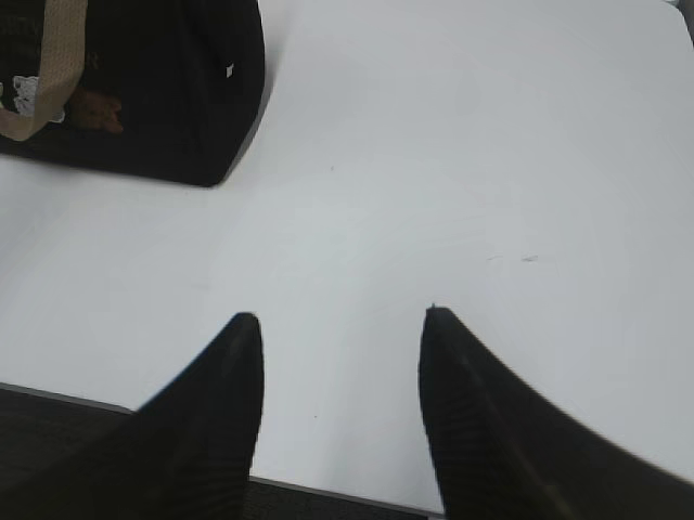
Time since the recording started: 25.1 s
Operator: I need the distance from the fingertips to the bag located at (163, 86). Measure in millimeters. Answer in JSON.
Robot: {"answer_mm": 295}
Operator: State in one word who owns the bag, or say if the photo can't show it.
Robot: Unknown
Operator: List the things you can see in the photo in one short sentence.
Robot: A black bag with a tan strap sits on a white table, with two dark gripper fingers in front.
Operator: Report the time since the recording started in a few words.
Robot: 25.1 s
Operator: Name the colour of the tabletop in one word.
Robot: White
